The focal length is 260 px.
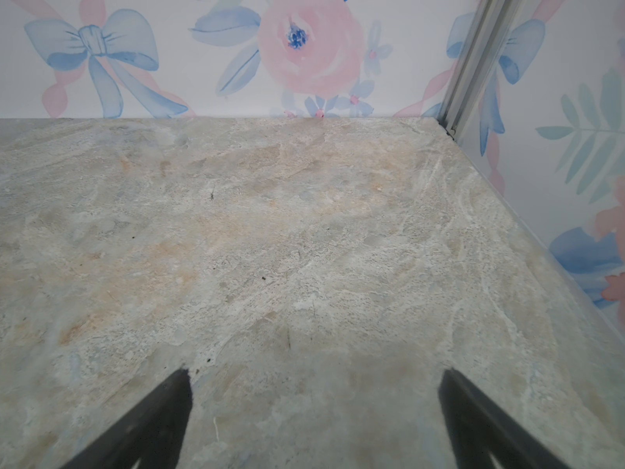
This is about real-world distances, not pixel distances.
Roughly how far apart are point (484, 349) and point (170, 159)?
1.154 feet

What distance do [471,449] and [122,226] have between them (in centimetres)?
28.2

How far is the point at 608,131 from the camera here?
0.23m

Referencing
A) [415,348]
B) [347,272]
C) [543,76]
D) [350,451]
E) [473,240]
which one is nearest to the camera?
[350,451]

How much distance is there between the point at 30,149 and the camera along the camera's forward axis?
321 mm

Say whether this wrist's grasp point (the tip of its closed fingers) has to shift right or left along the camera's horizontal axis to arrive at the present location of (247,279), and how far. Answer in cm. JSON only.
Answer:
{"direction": "left", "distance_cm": 5.3}

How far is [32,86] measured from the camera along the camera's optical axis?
0.35m

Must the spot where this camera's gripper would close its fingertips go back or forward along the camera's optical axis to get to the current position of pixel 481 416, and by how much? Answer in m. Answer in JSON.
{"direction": "back", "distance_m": 0.024}

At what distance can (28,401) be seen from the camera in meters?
0.16

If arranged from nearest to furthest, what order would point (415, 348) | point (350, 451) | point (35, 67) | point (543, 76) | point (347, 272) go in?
point (350, 451) → point (415, 348) → point (347, 272) → point (543, 76) → point (35, 67)

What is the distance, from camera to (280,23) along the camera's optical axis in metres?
0.33

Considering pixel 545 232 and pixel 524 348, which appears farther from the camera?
pixel 545 232

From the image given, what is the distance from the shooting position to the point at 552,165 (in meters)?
0.29

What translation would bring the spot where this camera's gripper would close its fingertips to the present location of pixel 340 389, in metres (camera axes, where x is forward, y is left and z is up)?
(0.068, -0.016, -0.040)

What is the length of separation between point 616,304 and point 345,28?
40.6 cm

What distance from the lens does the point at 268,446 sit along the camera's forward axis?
0.14m

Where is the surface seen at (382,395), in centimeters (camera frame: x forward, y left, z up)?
(16.1, -4.3, -9.3)

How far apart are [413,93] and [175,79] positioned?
1.119ft

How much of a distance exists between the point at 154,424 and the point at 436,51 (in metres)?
0.47

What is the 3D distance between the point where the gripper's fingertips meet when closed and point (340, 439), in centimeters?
7.9

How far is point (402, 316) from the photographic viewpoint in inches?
7.57

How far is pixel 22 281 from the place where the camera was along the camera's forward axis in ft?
0.67

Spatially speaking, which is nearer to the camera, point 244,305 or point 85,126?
point 244,305

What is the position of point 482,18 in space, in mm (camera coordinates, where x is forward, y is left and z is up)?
(346, -230, 272)

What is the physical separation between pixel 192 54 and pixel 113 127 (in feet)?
0.46

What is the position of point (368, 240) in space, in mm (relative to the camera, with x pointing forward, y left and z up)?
(237, -50, -5)
